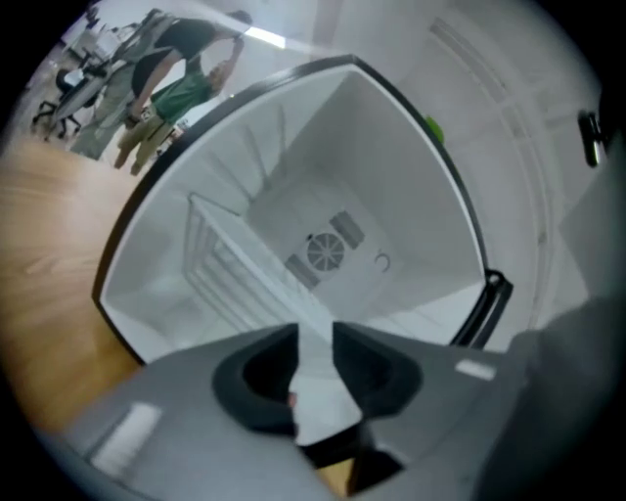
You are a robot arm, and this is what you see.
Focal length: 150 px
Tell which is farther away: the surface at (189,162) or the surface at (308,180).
Probably the surface at (308,180).
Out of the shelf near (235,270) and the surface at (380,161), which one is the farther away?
The shelf near (235,270).
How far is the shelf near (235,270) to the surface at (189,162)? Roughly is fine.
Somewhere around 23 centimeters.
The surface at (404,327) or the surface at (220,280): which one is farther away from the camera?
The surface at (220,280) is the more distant one.
